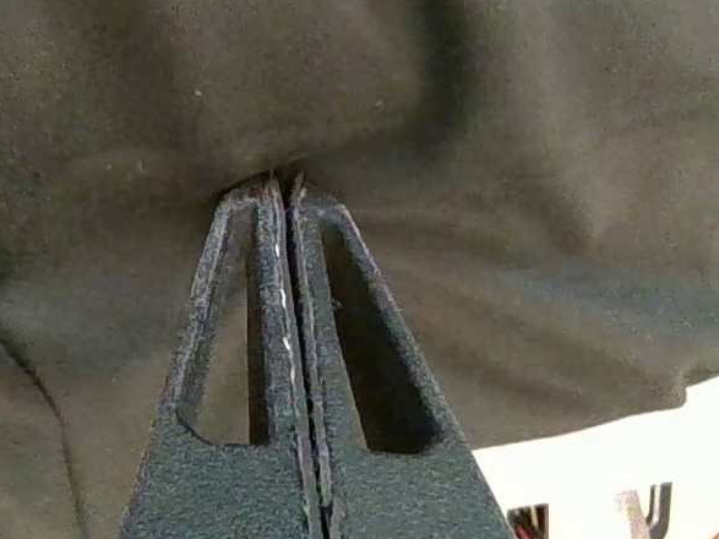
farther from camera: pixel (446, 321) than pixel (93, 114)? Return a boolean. True
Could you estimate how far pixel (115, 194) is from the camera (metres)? About 0.110 metres.
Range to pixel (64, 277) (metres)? About 0.113 metres.
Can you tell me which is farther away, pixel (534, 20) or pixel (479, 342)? Pixel (479, 342).
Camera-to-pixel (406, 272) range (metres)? About 0.141 metres.
